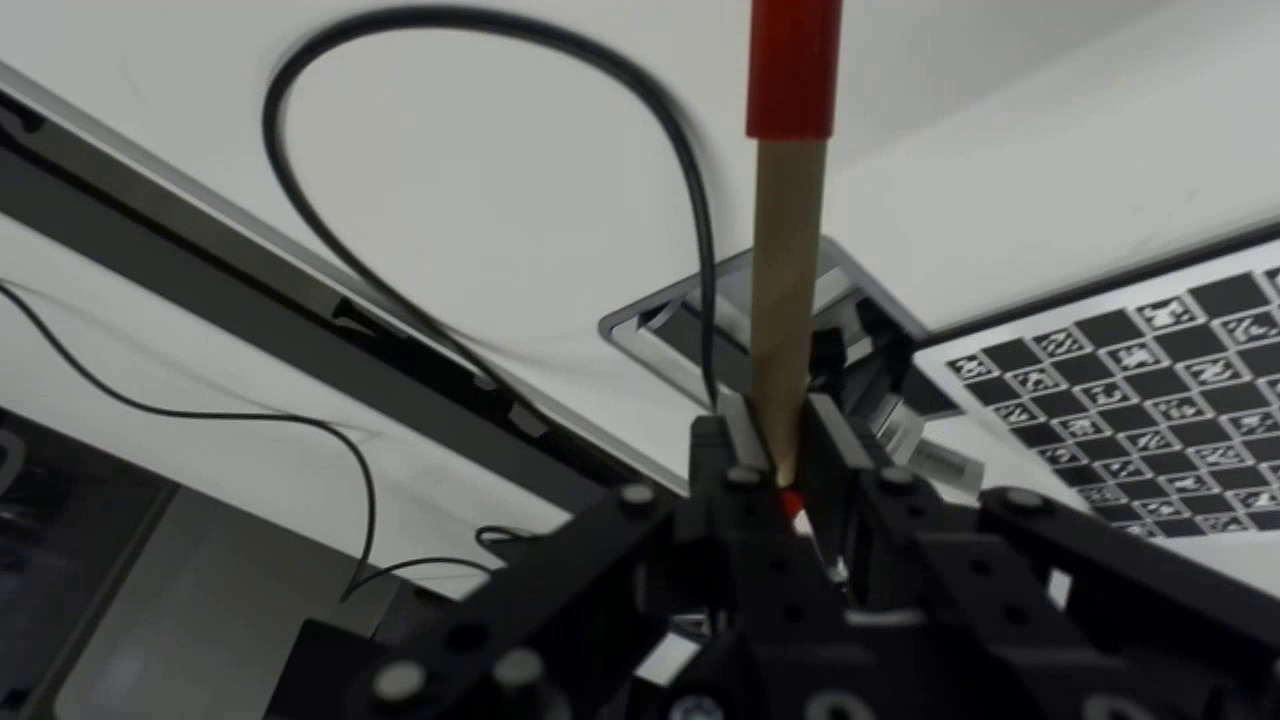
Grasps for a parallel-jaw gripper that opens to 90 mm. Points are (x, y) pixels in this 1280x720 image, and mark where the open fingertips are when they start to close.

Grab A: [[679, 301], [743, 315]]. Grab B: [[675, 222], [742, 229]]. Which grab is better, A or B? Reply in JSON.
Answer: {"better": "A", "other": "slips"}

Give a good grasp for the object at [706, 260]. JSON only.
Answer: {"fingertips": [[682, 291], [741, 299]]}

